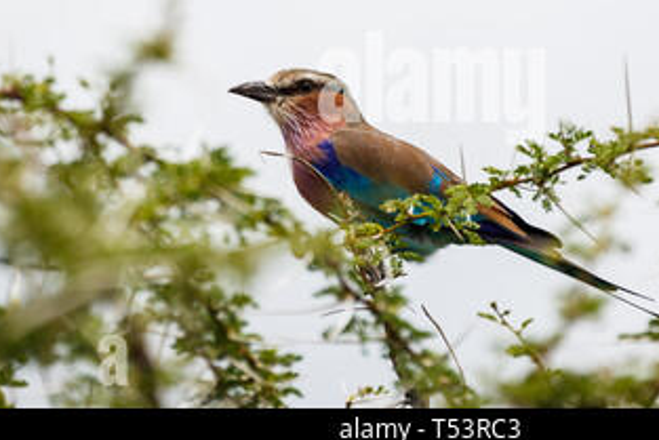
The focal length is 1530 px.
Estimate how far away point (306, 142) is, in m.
1.133
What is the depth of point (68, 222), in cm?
59.5
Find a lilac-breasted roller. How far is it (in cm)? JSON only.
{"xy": [386, 171], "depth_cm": 109.2}
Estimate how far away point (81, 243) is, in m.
0.599
